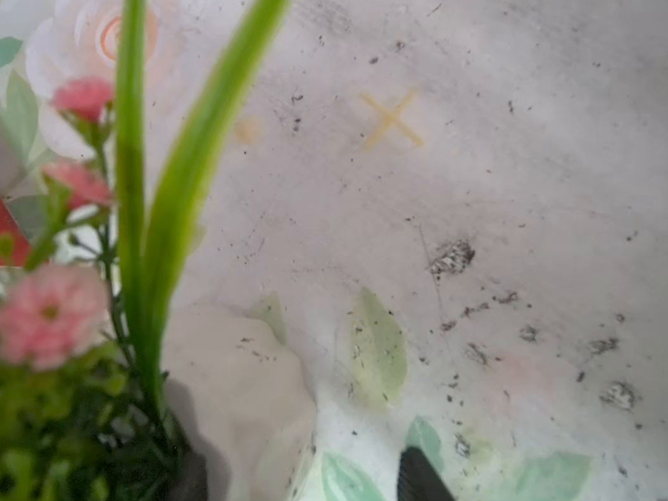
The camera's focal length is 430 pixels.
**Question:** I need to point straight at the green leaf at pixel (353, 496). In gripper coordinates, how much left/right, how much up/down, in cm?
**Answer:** right 2.1 cm, then down 7.4 cm

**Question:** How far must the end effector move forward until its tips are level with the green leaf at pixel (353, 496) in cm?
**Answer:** approximately 4.2 cm

